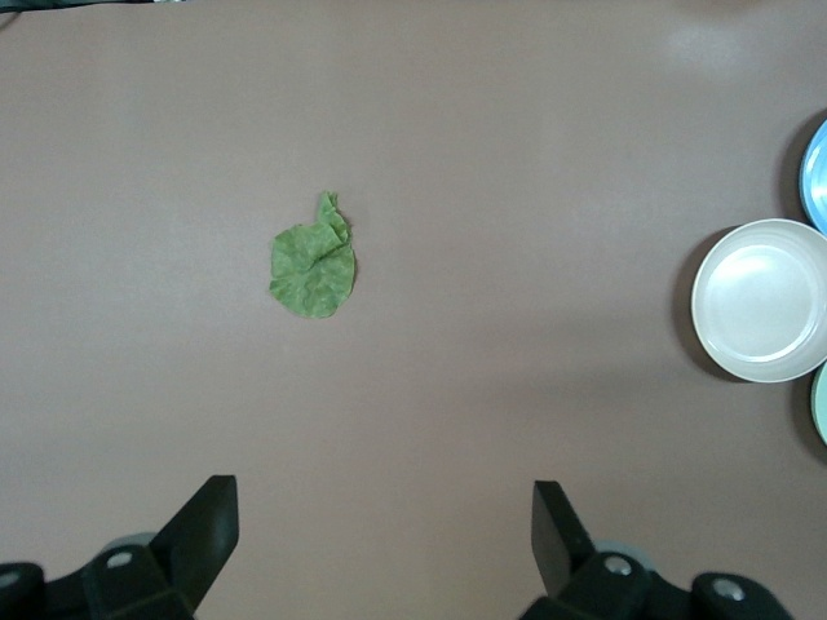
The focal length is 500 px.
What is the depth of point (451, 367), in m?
0.620
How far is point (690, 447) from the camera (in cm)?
63.2
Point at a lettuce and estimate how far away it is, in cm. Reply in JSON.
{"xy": [314, 266], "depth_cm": 60.4}
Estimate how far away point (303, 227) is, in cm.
60.0
